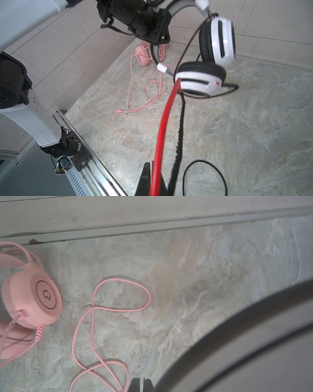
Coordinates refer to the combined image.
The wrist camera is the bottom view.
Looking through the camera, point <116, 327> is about 30.5 cm away.
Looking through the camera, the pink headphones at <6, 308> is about 19.9 cm away.
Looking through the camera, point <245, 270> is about 38.7 cm away.
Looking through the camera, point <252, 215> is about 43.4 cm away.
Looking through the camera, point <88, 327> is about 29.5 cm away.
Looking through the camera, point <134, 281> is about 33.5 cm away.
